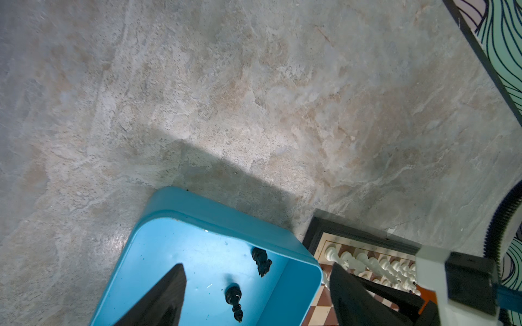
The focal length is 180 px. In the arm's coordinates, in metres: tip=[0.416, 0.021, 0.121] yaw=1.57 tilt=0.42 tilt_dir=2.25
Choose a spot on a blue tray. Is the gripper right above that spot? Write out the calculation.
Blue tray: at (178, 235)
Spot straight below the gripper: (220, 196)
Gap right in the picture: about -0.044 m
Gap up in the picture: about -0.034 m
Picture right, in the arm's axes = (cos(yaw), sin(yaw)) = (cos(1.57), sin(1.57)) = (0.001, 1.000)
Picture up, in the arm's axes = (-sin(yaw), cos(yaw)) = (-1.000, 0.001)
Move = gap right * picture right + gap up * picture up = -0.044 * (0.001, 1.000) + (-0.034) * (-1.000, 0.001) = (0.034, -0.044) m
Target = tip + move = (0.416, 0.021) + (0.034, -0.044) = (0.450, -0.023) m
Distance to move = sqrt(0.034^2 + (-0.044)^2) = 0.056 m
Lined up (within 0.02 m)? 0.056 >= 0.02, so no
